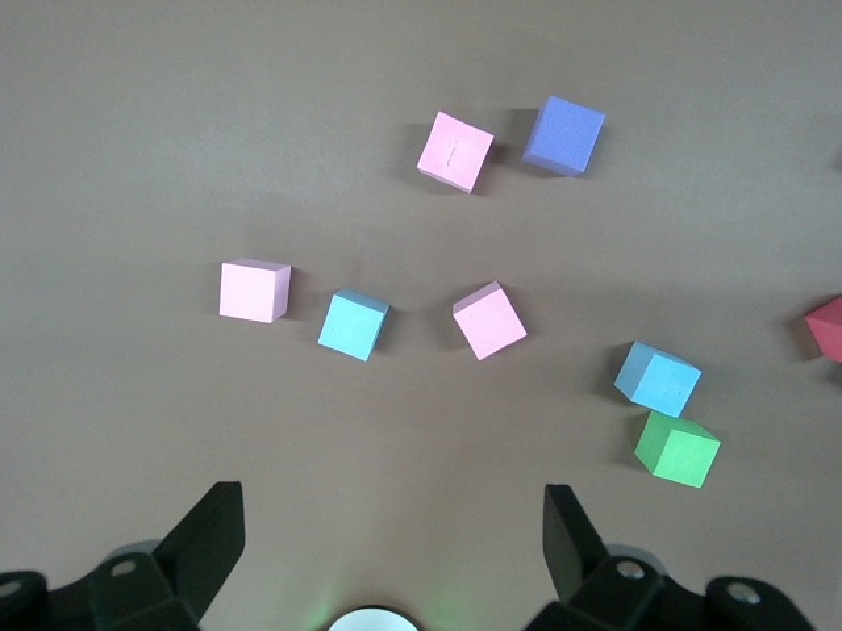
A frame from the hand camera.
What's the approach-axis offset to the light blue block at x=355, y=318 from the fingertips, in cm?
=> I'd say 41.0 centimeters.
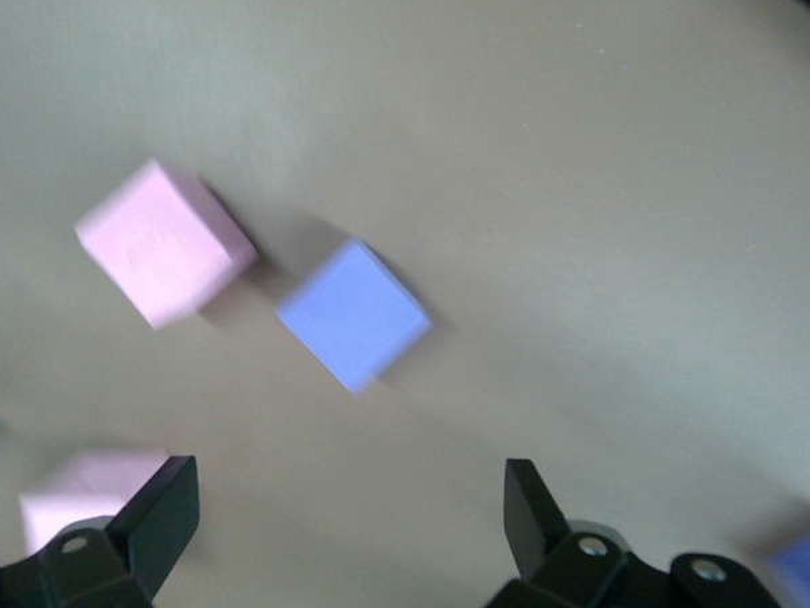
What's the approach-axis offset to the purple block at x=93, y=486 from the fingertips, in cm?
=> I'd say 14.9 centimeters.
